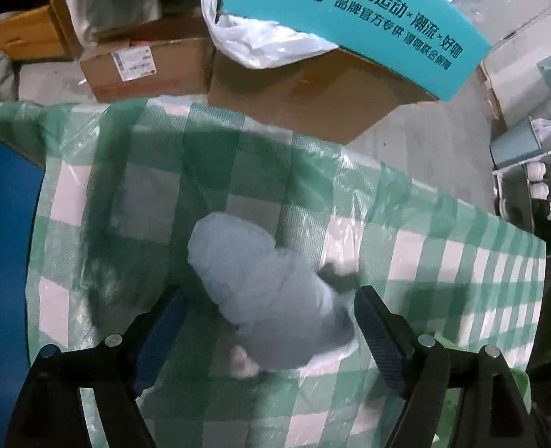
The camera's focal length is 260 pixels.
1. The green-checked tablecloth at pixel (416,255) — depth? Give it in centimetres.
17.0 centimetres
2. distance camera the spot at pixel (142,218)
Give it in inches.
4.4 inches
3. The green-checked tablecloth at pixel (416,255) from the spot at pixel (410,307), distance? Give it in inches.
1.6 inches
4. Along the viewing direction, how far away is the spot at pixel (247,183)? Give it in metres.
0.131 metres
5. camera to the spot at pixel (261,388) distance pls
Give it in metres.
0.132 metres
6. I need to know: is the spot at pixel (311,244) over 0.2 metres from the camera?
no
